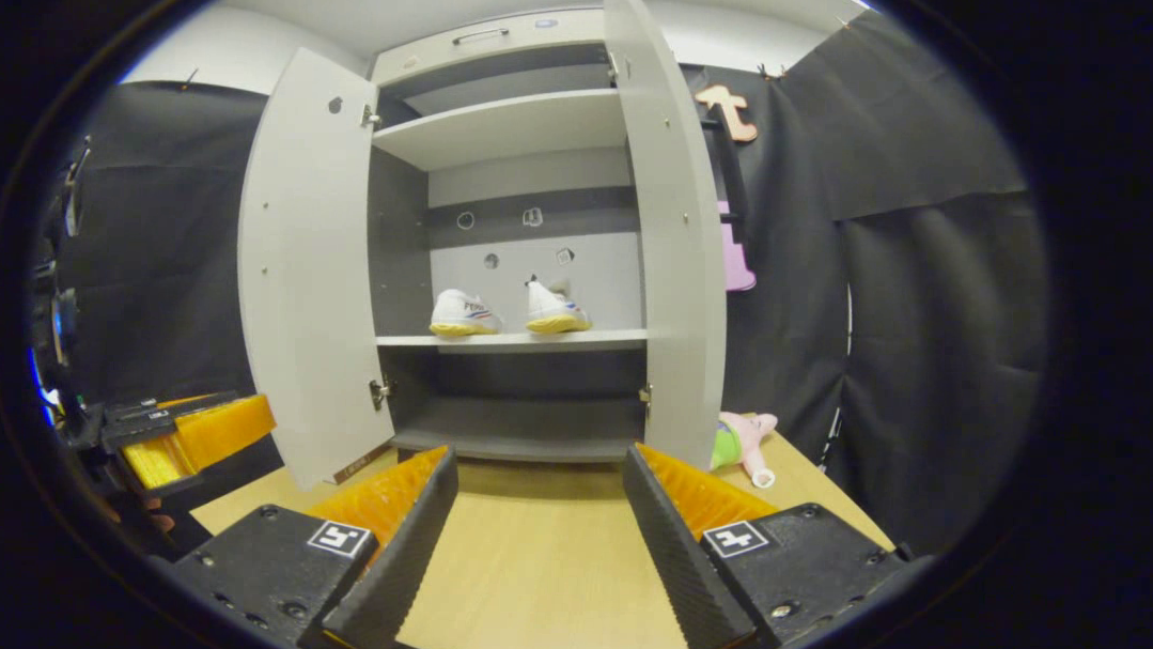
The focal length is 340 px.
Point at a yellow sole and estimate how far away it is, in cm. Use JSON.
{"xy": [560, 324], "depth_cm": 46.7}
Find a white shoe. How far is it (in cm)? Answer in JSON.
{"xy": [461, 319], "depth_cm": 51.2}
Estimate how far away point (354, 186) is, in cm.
48.4
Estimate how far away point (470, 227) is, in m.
0.780
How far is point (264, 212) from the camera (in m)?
0.307
